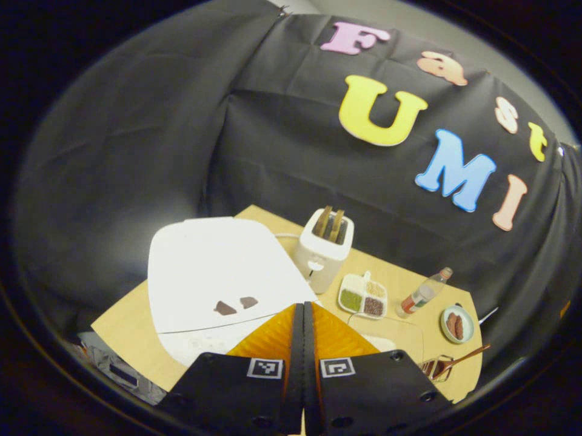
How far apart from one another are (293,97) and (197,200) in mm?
740

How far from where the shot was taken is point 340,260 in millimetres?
432

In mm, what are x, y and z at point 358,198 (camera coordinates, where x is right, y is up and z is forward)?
(277, 93, 758)

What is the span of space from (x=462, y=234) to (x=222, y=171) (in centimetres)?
122.4

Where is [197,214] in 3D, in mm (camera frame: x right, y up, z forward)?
(-532, 23, 1009)

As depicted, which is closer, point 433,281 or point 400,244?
point 433,281

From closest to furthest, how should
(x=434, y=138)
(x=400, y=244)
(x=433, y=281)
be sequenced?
(x=433, y=281) < (x=434, y=138) < (x=400, y=244)

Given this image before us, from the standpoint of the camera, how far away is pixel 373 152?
64.8 cm

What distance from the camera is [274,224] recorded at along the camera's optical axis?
813mm

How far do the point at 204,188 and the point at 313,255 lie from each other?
2.686ft

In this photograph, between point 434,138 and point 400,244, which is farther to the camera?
point 400,244

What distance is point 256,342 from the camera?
8.2 cm

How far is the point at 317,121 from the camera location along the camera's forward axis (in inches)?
25.97

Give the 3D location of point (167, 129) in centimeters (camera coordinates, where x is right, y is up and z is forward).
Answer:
(-50.0, 40.5, 58.3)

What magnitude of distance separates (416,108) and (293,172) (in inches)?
23.72

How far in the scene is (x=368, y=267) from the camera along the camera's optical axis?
66.3cm

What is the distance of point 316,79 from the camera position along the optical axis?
22.31 inches

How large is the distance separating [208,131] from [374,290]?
39.25 inches

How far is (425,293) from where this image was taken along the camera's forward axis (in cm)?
38.8

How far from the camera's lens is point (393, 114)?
1.818ft

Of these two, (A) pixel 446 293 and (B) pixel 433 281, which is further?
(A) pixel 446 293

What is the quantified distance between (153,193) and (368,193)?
3.029 feet

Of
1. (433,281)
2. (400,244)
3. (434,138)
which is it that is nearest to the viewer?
(433,281)
